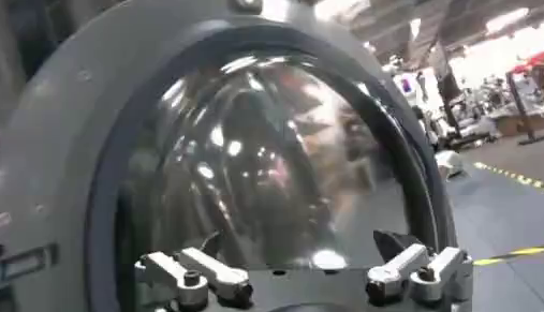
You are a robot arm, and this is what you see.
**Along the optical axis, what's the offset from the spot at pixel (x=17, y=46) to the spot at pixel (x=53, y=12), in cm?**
approx. 5.4 centimeters

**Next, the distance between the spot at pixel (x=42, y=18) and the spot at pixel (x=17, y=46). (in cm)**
approx. 5.9 centimeters

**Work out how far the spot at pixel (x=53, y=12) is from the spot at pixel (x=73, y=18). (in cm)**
approx. 1.9 centimeters

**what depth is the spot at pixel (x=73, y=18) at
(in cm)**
approx. 38.3 centimeters

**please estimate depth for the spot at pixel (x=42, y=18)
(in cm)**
approx. 36.1 centimeters

